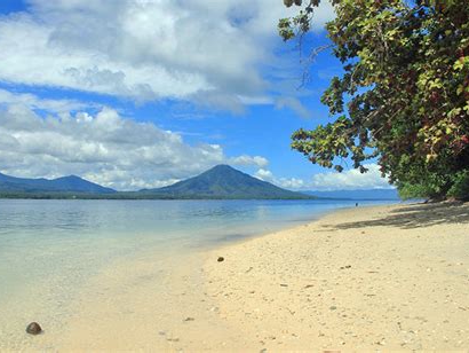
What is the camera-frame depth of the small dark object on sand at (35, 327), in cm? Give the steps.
Edges: (25, 329), (42, 330)
Actual size across the view ≈ 32.2 cm
Size in the image = √((42 − 25)² + (330 − 329)²) = 17 px
Focal length ≈ 400 px
Distance from the camera = focal length × actual size / size in the image = 400 × 32.2 / 17 = 757.6 cm
